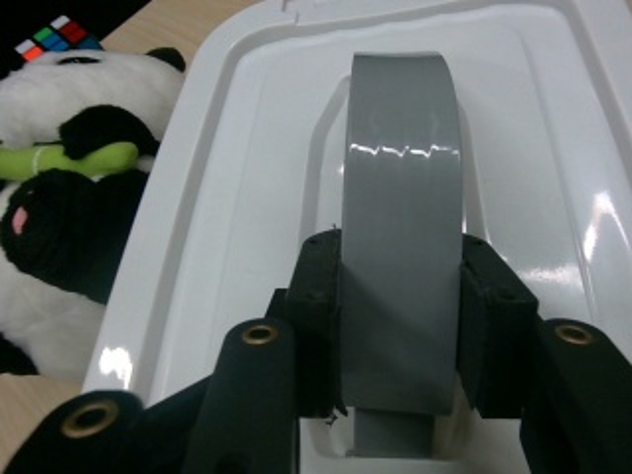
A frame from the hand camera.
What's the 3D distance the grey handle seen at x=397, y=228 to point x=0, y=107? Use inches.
~10.4 inches.
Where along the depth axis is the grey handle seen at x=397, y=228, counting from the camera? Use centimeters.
~8.4 centimeters.
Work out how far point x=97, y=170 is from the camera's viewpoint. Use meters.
~0.209 meters.
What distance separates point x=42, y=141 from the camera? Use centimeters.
~25.2 centimeters.
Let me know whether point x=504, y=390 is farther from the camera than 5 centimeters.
Yes.
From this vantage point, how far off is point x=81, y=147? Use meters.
~0.210 meters.
